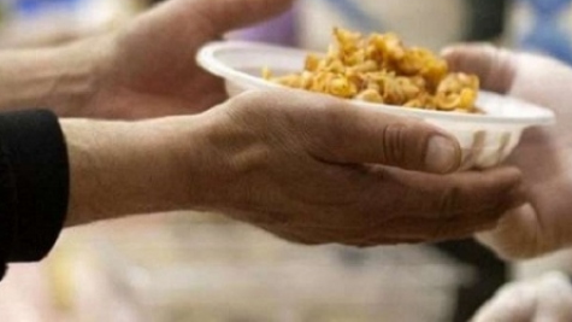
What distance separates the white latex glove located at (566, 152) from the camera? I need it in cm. 128.0 cm
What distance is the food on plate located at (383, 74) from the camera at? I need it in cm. 118.4 cm
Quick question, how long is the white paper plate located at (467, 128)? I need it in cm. 19.0 cm
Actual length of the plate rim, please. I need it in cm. 19.3 cm
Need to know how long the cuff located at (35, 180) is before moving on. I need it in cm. 7.0 cm
